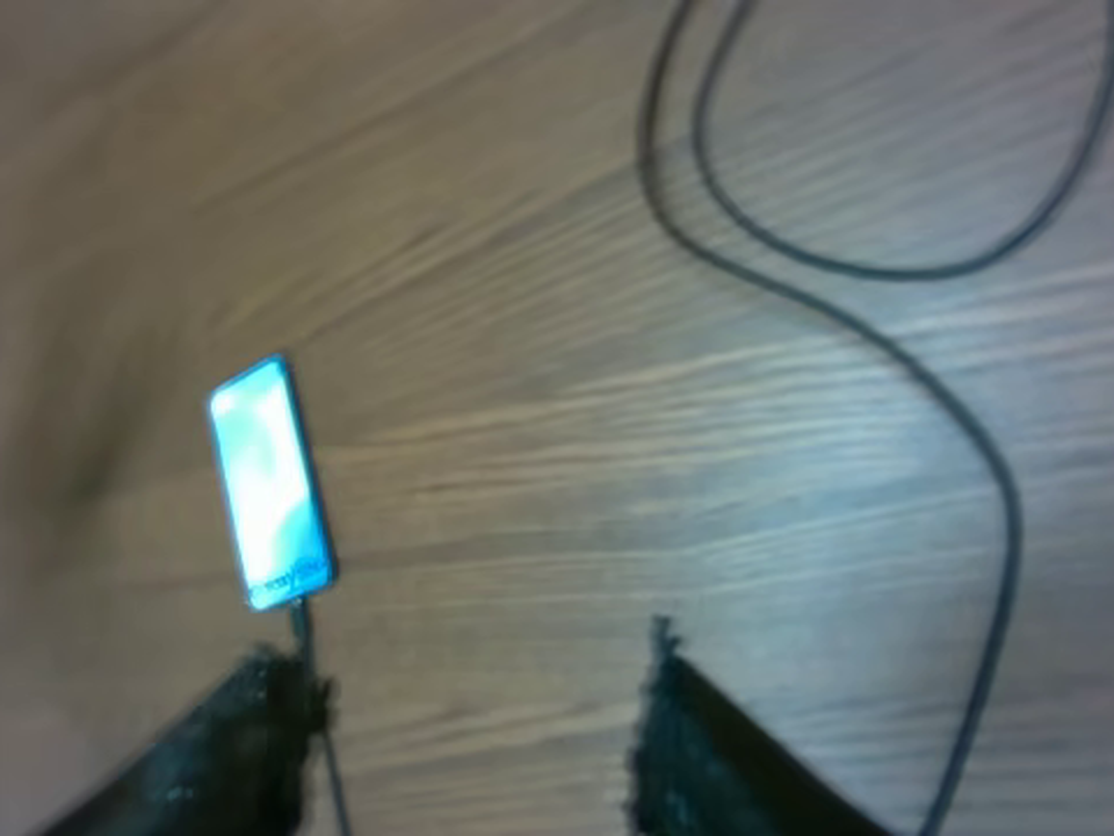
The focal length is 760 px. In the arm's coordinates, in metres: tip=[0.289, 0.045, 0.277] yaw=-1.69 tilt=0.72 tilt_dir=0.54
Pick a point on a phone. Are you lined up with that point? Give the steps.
Phone: pixel (286, 560)
Where the gripper would land, going straight down: (779, 558)
Offset right in the picture ≈ -0.300 m
Offset up in the picture ≈ -0.013 m
Picture right, in the arm's axes = (cos(yaw), sin(yaw)) = (cos(-1.69), sin(-1.69)) = (-0.119, -0.993)
Picture up, in the arm's axes = (-sin(yaw), cos(yaw)) = (0.993, -0.119)
Move = offset right × picture right + offset up × picture up = -0.300 × (-0.119, -0.993) + (-0.013) × (0.993, -0.119) = (0.023, 0.299) m
Goal = tip + move = (0.289, 0.045) + (0.023, 0.299) = (0.312, 0.344) m
Length of the move = √(0.023² + 0.299²) = 0.300 m
Lined up (within 0.02 m)? 0.300 ≥ 0.02, so no
